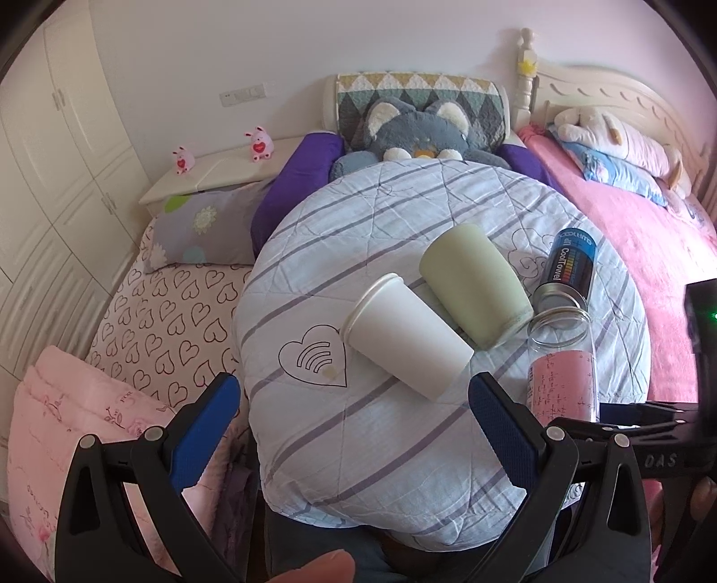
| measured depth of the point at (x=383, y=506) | 170mm |
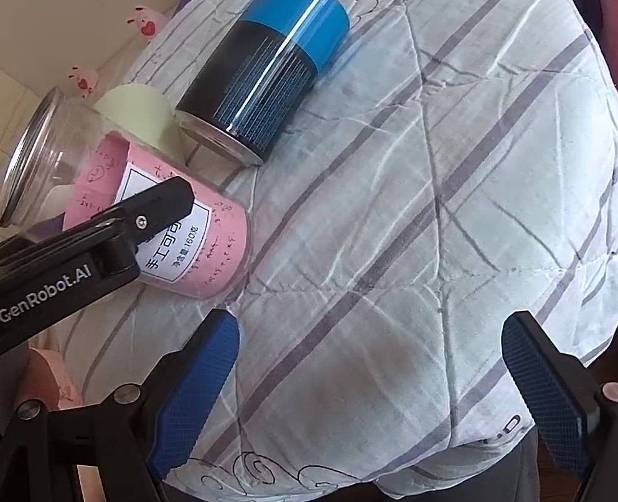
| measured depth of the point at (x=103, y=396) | 252mm |
